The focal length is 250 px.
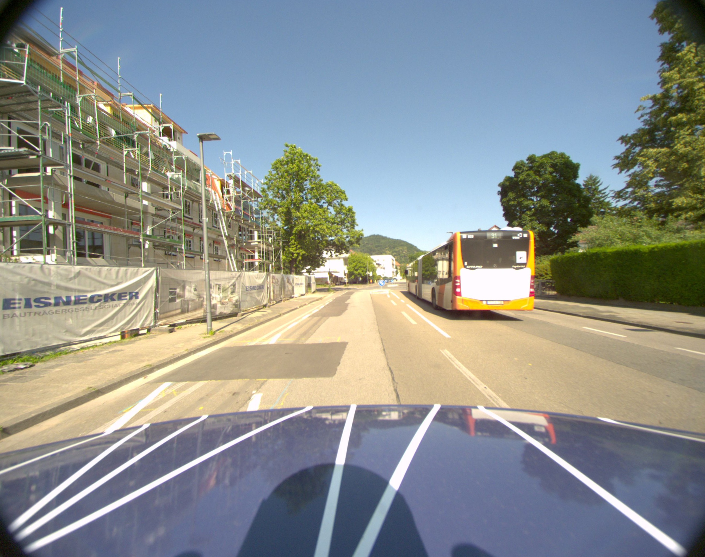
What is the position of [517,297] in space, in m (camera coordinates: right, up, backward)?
(4.86, -0.47, -7.36)

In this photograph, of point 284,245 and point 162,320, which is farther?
point 284,245

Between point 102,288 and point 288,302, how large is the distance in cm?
1238

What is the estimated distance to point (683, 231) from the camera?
11.4m

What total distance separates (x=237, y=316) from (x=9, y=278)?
6.47m

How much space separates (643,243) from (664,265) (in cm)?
336

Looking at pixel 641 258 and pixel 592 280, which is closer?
pixel 641 258

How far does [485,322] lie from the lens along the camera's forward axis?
8.73 m

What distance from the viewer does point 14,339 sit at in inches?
186

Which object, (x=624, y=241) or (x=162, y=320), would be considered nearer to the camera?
(x=162, y=320)

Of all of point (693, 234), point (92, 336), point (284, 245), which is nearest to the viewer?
point (92, 336)

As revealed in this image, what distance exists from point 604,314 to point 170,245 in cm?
1968

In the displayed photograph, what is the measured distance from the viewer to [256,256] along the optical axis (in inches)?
1175

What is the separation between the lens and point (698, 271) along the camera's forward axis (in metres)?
7.92

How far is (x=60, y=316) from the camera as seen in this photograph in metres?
5.40

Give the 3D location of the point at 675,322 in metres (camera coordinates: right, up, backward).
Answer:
(9.55, -1.22, -7.35)

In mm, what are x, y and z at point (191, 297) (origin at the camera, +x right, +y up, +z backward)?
(-5633, -548, -8605)

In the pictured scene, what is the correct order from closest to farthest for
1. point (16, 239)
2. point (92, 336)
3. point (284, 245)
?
point (92, 336) < point (16, 239) < point (284, 245)

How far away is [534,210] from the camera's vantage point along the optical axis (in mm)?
22223

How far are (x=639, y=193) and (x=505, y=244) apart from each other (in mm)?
16352

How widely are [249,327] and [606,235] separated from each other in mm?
16245

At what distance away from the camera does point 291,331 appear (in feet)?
27.4

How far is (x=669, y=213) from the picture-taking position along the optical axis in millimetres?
13424
